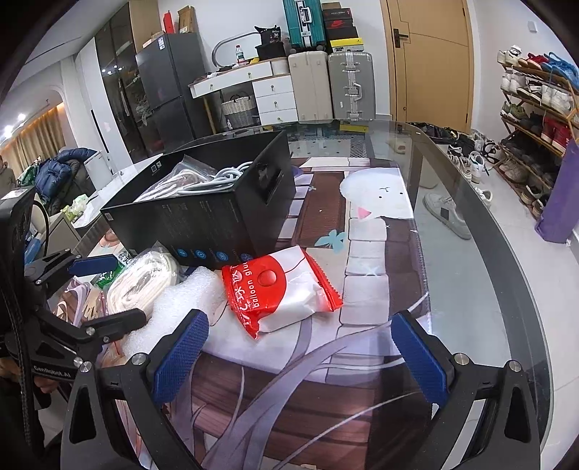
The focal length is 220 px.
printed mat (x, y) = (369, 224)
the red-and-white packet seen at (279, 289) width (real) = 2.5 inches.
